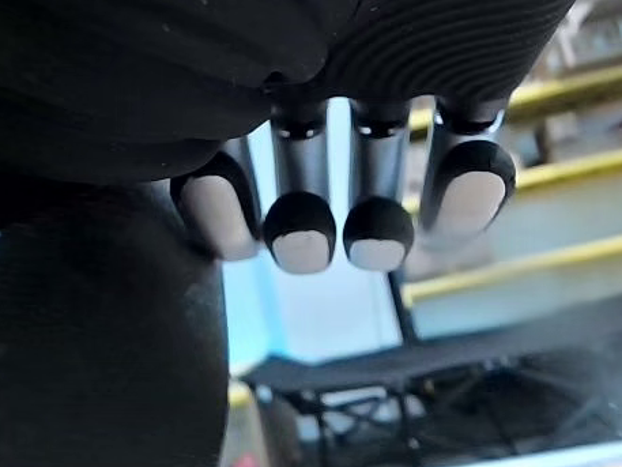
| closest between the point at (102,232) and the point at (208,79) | the point at (208,79) |
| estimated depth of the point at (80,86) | 2 inches |
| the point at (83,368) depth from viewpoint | 3 inches |
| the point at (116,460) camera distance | 3 inches |
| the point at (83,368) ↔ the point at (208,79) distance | 2 inches |
